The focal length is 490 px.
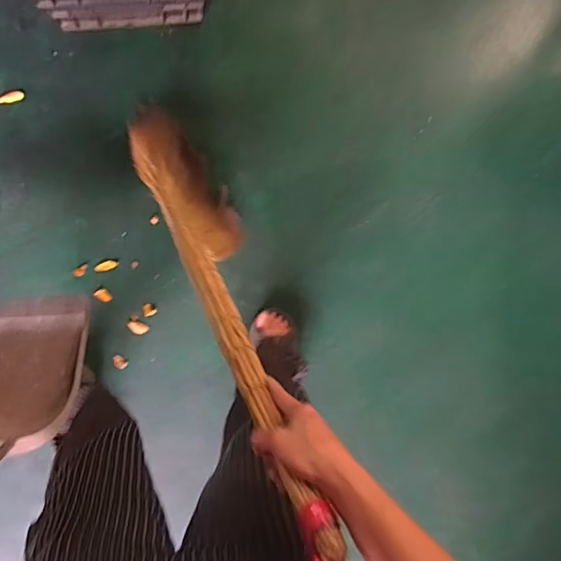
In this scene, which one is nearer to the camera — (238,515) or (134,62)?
(238,515)

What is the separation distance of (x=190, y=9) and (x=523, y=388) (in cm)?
133.1

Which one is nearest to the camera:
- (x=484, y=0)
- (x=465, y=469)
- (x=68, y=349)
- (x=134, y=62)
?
(x=68, y=349)

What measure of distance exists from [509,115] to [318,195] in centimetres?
50.7

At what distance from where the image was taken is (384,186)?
3.913ft

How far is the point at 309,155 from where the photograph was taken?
1.160m

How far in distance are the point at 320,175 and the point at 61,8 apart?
2.232 feet

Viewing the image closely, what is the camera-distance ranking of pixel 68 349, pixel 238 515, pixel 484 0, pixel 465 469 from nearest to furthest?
pixel 238 515, pixel 68 349, pixel 484 0, pixel 465 469

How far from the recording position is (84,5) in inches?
37.71

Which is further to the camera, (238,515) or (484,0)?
(484,0)

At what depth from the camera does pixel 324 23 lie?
1123 millimetres

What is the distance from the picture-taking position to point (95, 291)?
1.125 meters

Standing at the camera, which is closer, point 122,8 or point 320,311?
point 122,8

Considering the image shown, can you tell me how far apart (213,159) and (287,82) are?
0.796ft

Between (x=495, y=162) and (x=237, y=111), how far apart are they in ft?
2.106

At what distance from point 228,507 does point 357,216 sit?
74.9cm

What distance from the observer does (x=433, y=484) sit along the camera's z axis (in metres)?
1.495

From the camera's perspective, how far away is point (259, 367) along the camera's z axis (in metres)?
0.581

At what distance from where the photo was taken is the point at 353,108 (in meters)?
1.158

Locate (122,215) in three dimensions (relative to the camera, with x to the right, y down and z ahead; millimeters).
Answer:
(-385, -158, 1126)

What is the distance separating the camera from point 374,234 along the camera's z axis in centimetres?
120.7

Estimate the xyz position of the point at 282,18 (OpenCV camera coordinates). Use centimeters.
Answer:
(-0.3, -59.9, 110.9)

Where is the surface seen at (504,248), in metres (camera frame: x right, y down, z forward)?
(0.555, -0.087, 1.362)
